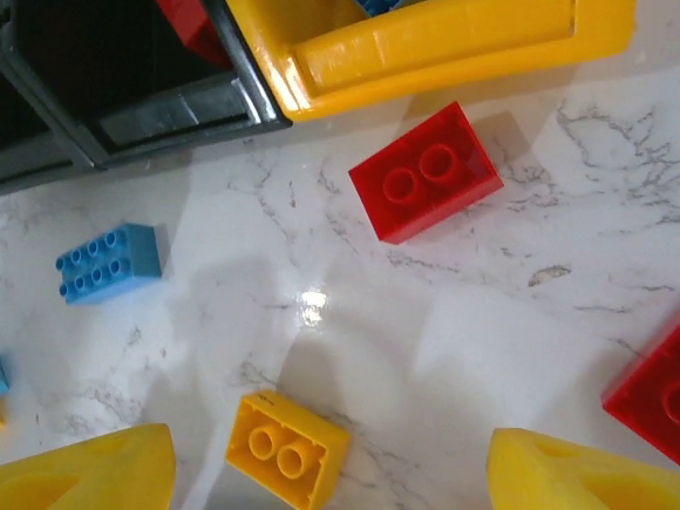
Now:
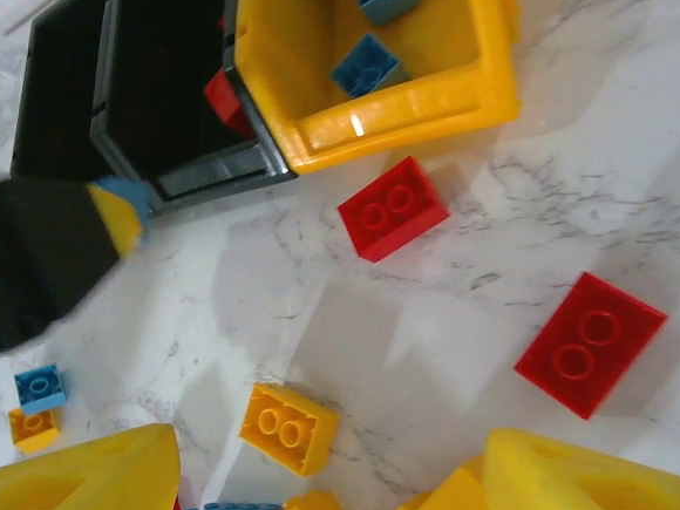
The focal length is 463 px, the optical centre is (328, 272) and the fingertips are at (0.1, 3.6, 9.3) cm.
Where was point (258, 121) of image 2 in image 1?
[237, 45]
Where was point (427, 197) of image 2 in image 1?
[478, 162]
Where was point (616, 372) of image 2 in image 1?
out of view
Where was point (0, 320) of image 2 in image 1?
out of view
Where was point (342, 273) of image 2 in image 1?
[351, 254]
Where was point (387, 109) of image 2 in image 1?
[426, 33]
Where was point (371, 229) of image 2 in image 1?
[397, 202]
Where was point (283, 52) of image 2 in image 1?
out of view
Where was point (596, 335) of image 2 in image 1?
out of view
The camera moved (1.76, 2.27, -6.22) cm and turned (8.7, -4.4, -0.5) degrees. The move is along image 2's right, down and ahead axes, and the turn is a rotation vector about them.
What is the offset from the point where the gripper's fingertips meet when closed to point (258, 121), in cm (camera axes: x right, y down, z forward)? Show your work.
Same point in image 1: (237, 45)
Lens distortion: small
With the camera's turn undone = (237, 45) rotated by (-8.7, 4.4, 0.5) degrees = (279, 128)
Disparity in x = 279 - 258 = 21 px
Pixels from centre = 279 - 328 = -49 px
Depth = (focal length * move right - pixels from centre * move ahead) / disparity = (463 * 1.76 - (-49) * (-6.22)) / 21 = (814.88 - 304.78) / 21 = 510.1 / 21 = 24.3 cm
Right of the camera = (x - centre x) * depth / focal length = (258 - 328) * 24.3 / 463 = -3.7 cm
Down from the camera = (y - centre y) * depth / focal length = (121 - 272) * 24.3 / 463 = -7.9 cm
From the fingertips = (right, down, depth) - fingertips = (-3.7, -7.9, 24.3) - (0.1, 3.6, 9.3) = (-3.8, -11.5, 15.0) cm
If I closed now, would that point be between the fingertips? no
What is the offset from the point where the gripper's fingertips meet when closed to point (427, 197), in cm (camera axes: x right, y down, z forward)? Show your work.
Same point in image 1: (478, 162)
Lens distortion: small
With the camera's turn undone = (478, 162) rotated by (-8.7, 4.4, 0.5) degrees = (515, 234)
Disparity in x = 515 - 427 = 88 px
Pixels from centre = 515 - 328 = 187 px
Depth = (focal length * move right - pixels from centre * move ahead) / disparity = (463 * 1.76 - 187 * (-6.22)) / 88 = (814.88 - (-1163.14)) / 88 = 1978.02 / 88 = 22.5 cm
Right of the camera = (x - centre x) * depth / focal length = (427 - 328) * 22.5 / 463 = 4.8 cm
Down from the camera = (y - centre y) * depth / focal length = (197 - 272) * 22.5 / 463 = -3.6 cm
From the fingertips = (right, down, depth) - fingertips = (4.8, -3.6, 22.5) - (0.1, 3.6, 9.3) = (4.7, -7.2, 13.2) cm
If I closed now, would that point be between the fingertips? no
